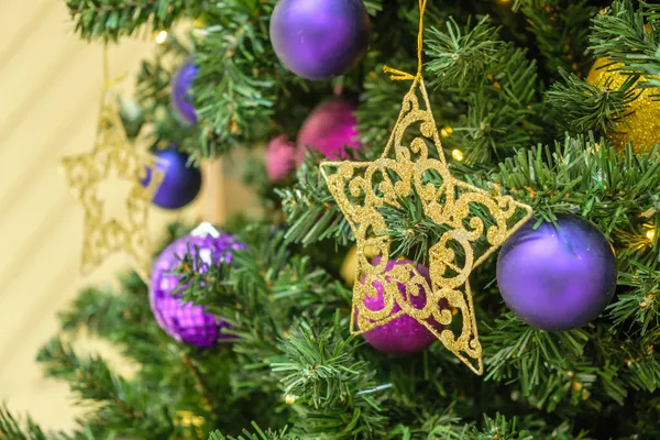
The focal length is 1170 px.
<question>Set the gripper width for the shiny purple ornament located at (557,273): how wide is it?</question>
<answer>6.1 centimeters</answer>
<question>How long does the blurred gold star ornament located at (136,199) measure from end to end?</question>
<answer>14.1 centimeters</answer>
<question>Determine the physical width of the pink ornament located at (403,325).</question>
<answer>5.6 centimeters</answer>
